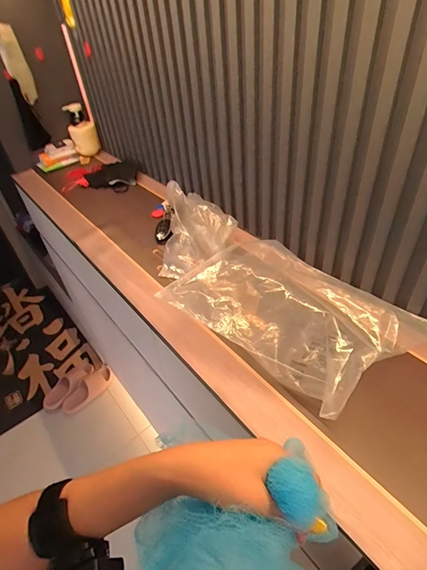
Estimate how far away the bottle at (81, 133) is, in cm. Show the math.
Endpoints: (69, 103), (93, 156)
Real span ~ 19.1 cm
Span in pixels = sqrt((93 - 69)**2 + (156 - 103)**2) = 58 px
Focal length ~ 350 px
Distance = focal length * real span / span in pixels = 350 * 19.1 / 58 = 115.3 cm
